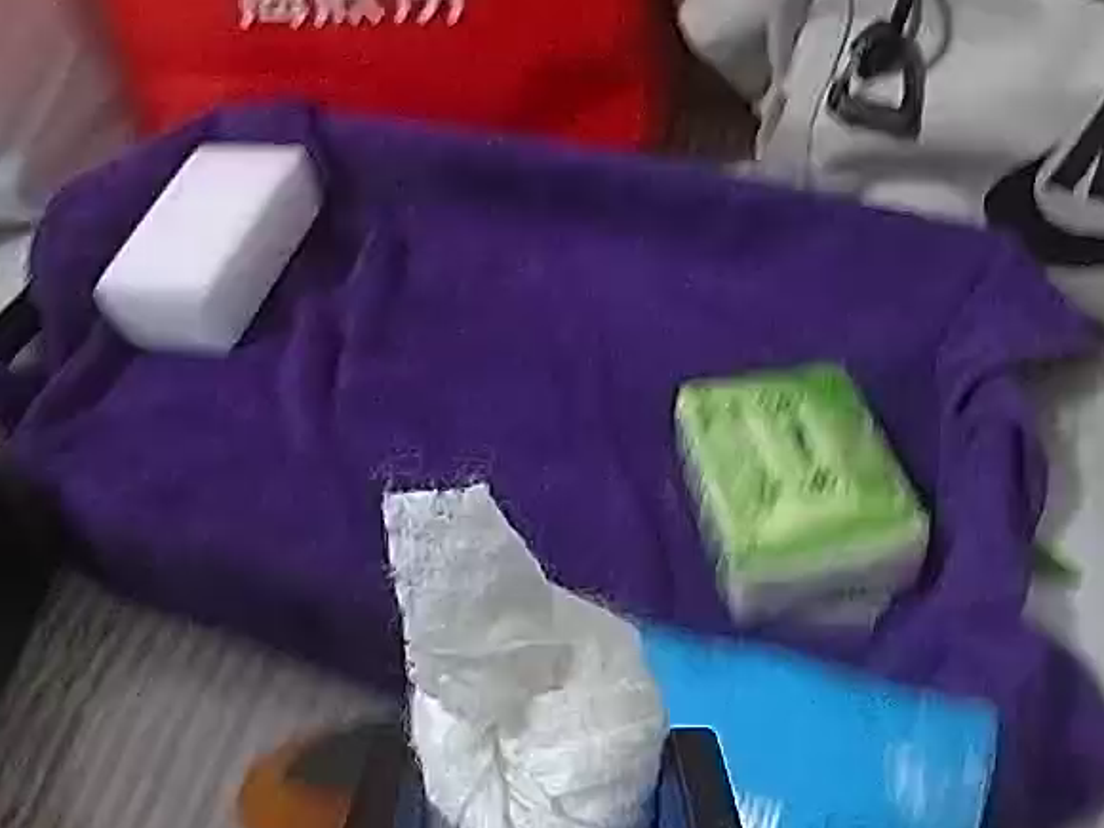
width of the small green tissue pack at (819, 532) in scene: 0.057 metres.
